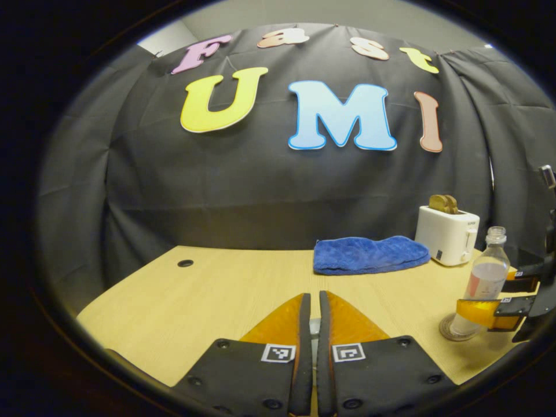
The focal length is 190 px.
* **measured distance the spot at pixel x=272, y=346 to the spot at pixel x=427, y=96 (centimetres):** 94.9
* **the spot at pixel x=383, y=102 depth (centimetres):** 49.6
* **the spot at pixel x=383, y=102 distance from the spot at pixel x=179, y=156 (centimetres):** 78.6
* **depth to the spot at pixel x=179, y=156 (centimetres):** 60.6
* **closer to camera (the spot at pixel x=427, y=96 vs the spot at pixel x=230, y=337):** spot at pixel x=230, y=337
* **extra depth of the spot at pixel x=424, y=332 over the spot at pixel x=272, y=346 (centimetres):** 11.1
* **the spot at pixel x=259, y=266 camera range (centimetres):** 54.4
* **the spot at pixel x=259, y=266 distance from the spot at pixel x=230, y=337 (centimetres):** 30.8
